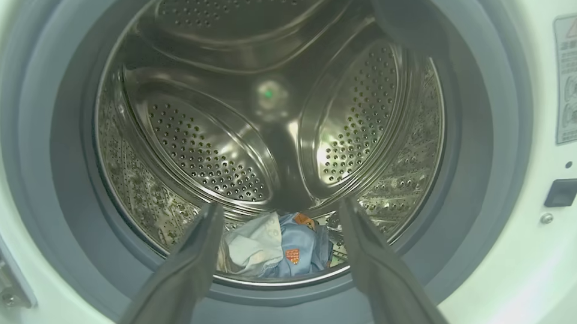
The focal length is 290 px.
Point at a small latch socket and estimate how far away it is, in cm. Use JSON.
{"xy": [561, 191], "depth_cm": 19.7}
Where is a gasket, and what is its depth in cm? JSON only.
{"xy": [470, 126], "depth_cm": 19.2}
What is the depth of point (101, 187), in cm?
22.7
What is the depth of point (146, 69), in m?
0.44
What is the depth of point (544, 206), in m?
0.20
